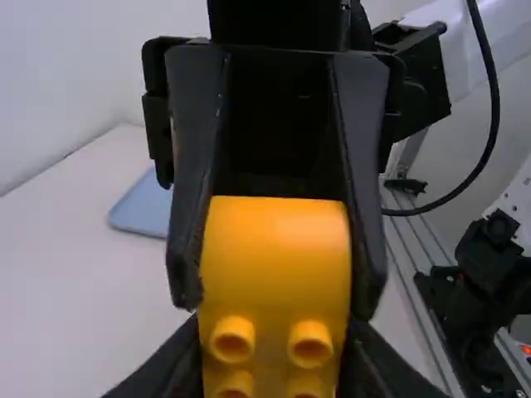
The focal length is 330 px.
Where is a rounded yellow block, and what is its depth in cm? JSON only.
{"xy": [275, 257], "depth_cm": 6.6}
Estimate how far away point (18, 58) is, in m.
0.522
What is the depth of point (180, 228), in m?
0.063
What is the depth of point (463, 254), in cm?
39.4
